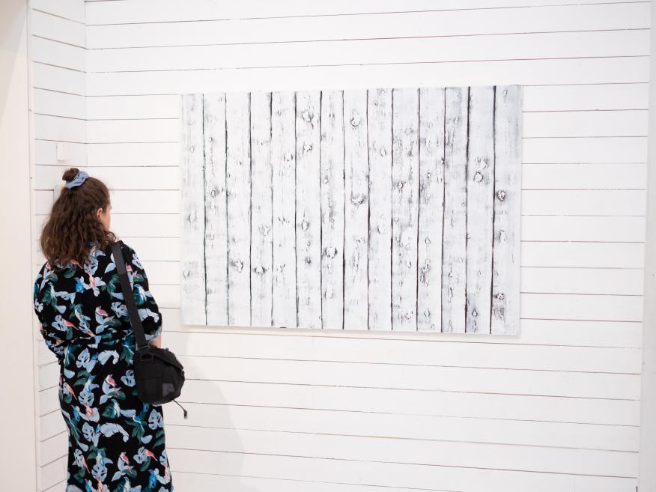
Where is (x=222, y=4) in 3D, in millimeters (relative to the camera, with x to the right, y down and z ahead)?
(-446, -1021, 2943)

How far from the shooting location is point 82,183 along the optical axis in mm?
2255

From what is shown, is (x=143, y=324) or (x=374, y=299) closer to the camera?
(x=143, y=324)

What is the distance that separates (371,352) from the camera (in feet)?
9.55

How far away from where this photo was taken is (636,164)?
2704mm

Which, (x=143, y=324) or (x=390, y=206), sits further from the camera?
(x=390, y=206)

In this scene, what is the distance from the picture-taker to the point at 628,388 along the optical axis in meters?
2.76

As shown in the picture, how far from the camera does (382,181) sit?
284 cm

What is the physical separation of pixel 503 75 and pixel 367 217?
2.55 feet

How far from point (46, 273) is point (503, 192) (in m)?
1.72

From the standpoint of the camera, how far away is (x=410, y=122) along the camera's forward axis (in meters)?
2.81

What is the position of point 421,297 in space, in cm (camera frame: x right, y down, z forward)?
(38, 21, 284)

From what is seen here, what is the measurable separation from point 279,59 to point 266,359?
1.27 metres

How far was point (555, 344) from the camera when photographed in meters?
2.79

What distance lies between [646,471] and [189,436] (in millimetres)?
1892

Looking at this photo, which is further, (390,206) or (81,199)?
(390,206)

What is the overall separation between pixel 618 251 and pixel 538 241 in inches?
11.8

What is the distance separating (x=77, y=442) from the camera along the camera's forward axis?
7.59 ft

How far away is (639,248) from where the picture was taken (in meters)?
2.72

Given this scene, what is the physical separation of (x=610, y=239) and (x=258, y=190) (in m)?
1.42

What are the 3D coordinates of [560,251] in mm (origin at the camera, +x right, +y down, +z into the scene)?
(915, 24, 2762)
